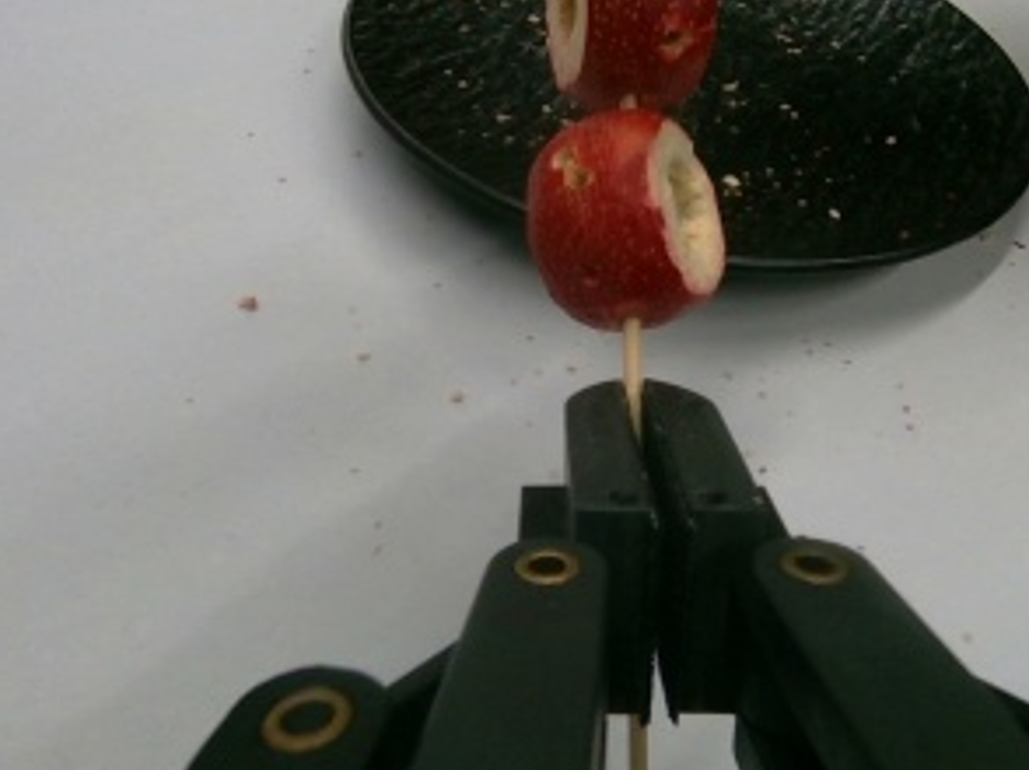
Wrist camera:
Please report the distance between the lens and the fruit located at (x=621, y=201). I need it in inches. 3.6 in
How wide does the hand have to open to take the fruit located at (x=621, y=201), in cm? 2.4 cm
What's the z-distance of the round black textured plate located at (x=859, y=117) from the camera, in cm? 23.4 cm
